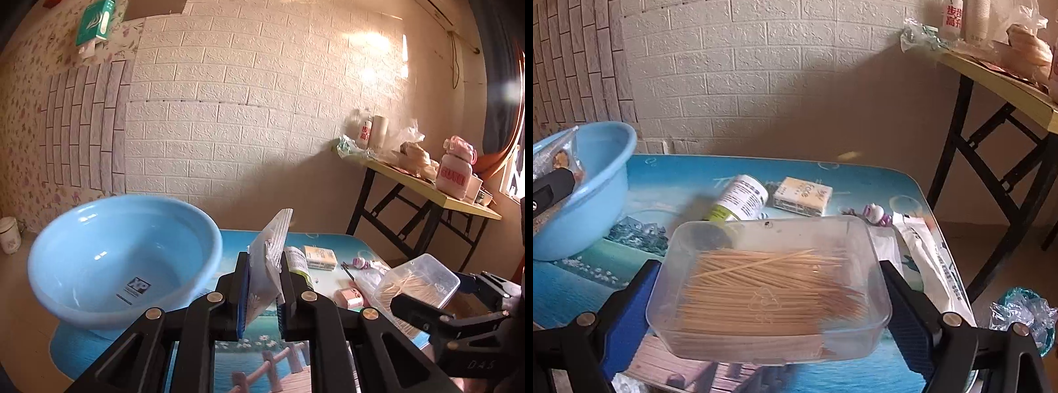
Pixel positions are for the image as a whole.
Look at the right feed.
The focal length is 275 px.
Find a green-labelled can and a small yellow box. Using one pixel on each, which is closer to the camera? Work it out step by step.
Green-labelled can: at (743, 198), depth ≈ 28.7 cm
Small yellow box: at (803, 194), depth ≈ 33.1 cm
Depths: 28.7 < 33.1
Answer: green-labelled can
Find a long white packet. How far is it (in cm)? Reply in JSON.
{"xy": [929, 258], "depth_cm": 23.6}
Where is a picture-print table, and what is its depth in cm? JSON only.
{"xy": [557, 294], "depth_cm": 21.4}
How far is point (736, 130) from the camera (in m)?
0.894
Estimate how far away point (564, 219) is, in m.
0.210
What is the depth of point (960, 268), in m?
0.864
